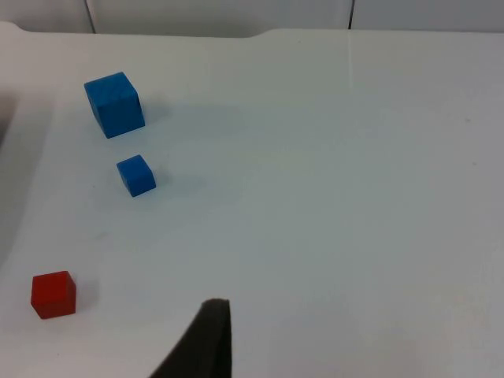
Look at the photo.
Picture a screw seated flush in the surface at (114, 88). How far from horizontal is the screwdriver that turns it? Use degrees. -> 89
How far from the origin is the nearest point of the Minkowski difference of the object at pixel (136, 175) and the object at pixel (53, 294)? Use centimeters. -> 11.6
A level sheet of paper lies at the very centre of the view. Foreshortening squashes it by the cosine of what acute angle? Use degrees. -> 42
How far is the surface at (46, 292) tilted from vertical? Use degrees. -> 87
